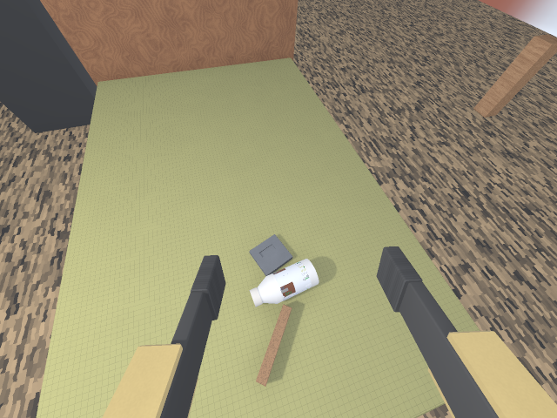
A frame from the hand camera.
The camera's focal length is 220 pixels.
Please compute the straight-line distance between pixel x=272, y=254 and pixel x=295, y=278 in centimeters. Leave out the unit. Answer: 7.8
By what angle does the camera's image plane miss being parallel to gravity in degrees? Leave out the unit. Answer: 58
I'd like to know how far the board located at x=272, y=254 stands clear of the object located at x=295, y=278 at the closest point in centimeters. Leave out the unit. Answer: 0.7
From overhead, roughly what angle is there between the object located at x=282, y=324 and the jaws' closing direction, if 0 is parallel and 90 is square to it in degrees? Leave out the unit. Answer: 66
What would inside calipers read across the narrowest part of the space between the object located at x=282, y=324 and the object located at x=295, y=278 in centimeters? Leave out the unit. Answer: 0.5
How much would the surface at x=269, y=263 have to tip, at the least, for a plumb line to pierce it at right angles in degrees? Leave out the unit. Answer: 0
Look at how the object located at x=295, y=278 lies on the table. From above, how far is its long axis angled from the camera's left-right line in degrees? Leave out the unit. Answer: 24
